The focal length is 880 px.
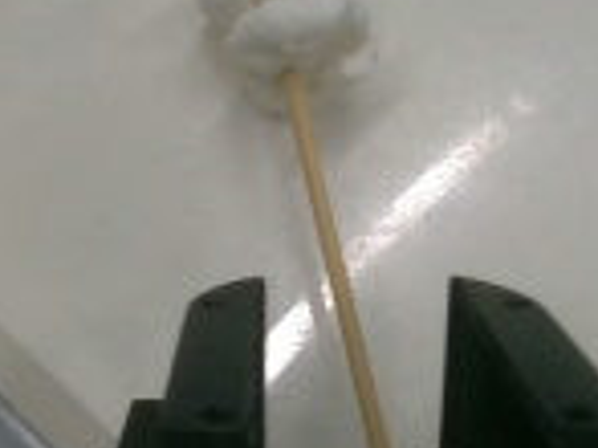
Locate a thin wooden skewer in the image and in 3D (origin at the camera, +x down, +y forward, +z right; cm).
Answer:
(327, 242), at (0.3, 13.7, 0.4)

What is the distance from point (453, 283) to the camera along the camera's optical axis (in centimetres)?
9.5

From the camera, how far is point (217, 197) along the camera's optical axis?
5.61 inches

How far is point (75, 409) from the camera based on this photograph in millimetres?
122

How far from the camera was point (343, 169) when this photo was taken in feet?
0.478

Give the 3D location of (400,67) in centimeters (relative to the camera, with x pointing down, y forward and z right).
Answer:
(-2.7, 15.5, 1.7)

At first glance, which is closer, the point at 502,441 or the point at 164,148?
the point at 502,441

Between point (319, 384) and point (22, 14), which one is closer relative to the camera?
point (319, 384)

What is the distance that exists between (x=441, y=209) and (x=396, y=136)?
0.049 ft

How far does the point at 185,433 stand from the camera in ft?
0.234

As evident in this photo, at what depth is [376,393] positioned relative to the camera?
5.09 inches

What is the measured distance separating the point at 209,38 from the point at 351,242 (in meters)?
0.045

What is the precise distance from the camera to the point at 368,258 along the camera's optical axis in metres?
0.139

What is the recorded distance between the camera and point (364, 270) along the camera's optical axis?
138mm

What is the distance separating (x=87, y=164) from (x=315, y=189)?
3.8 centimetres

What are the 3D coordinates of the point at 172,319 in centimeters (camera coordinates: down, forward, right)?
(1.5, 13.3, -1.9)

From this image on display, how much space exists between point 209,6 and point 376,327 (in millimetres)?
61
